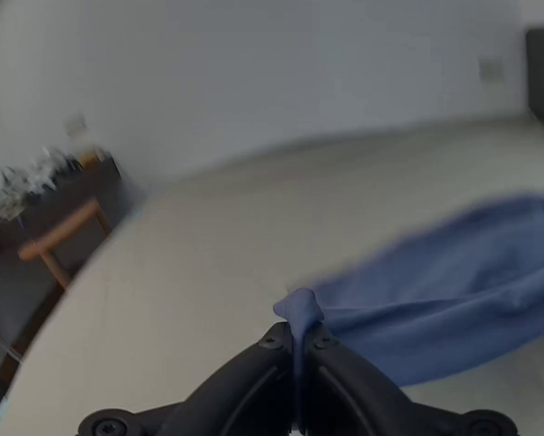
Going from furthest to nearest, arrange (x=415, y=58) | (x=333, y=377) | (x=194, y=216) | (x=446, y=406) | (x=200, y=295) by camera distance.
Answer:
(x=415, y=58), (x=194, y=216), (x=200, y=295), (x=446, y=406), (x=333, y=377)

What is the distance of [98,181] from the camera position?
1160 millimetres

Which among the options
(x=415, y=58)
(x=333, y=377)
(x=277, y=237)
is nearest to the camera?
(x=333, y=377)

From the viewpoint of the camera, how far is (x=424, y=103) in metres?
1.006

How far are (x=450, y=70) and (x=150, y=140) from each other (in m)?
1.495

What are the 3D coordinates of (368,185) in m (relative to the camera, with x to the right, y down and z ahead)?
(0.254, -0.085, 0.657)

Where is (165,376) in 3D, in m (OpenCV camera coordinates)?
(-0.168, 0.242, 0.337)

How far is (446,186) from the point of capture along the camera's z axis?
0.545 meters

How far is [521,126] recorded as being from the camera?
0.720 metres

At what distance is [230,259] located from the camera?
1.816ft

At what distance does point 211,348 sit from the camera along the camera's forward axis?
1.208 ft

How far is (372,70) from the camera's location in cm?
96.4

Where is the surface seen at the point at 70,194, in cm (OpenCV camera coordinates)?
(-92.1, -9.7, 97.2)

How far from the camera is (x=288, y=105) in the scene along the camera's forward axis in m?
1.081

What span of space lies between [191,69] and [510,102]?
1633mm

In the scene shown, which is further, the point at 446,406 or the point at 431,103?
the point at 431,103

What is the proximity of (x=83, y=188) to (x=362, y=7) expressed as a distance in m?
1.496

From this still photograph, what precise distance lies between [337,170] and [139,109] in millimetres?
997

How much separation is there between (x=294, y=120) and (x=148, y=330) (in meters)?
0.994

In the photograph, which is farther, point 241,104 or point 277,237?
point 241,104

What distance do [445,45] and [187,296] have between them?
138.2 centimetres

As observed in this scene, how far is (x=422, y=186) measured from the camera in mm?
579
